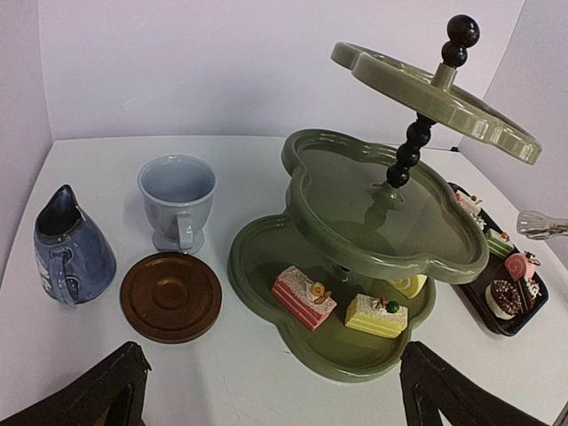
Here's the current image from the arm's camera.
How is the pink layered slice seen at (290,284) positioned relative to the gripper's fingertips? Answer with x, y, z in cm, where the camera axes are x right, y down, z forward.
1.6, 2.7, 21.6
